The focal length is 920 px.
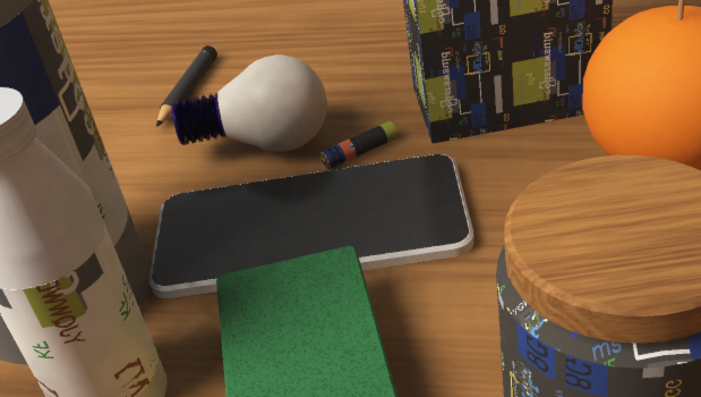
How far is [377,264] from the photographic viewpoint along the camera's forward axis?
0.428 meters

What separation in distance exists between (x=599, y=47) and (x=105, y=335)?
0.856 feet

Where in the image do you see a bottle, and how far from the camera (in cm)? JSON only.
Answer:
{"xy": [50, 268], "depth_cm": 31.9}

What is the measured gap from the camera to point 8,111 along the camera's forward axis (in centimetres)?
30.1

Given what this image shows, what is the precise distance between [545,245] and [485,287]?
0.132 metres

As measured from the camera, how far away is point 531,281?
274 mm

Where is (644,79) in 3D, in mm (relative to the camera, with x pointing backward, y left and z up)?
(-407, -130, 52)

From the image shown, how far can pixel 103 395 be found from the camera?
1.180ft

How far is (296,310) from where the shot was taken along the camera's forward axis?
0.377 m

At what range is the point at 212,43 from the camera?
63.6 cm

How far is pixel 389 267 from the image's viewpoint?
0.432 meters

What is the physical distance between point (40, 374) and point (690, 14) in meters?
0.321

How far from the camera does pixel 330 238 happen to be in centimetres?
44.1

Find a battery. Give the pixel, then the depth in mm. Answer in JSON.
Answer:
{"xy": [359, 144], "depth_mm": 499}

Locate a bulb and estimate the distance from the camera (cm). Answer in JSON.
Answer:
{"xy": [258, 107], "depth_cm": 48.5}

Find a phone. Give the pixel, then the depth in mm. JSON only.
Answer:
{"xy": [313, 220], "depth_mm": 454}

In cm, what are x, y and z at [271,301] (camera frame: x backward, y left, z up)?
(-38.4, 3.3, -4.3)

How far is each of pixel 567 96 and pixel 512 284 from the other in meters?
0.231
